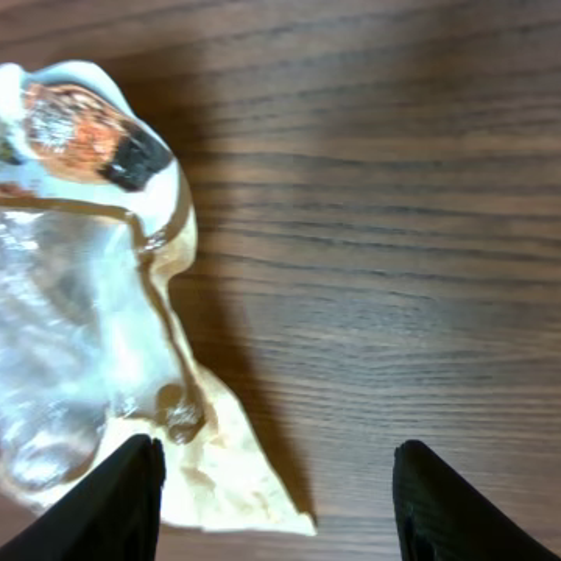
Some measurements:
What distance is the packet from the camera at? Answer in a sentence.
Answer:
The estimated depth of the packet from the camera is 14.4 cm.
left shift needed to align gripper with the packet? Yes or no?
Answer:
yes
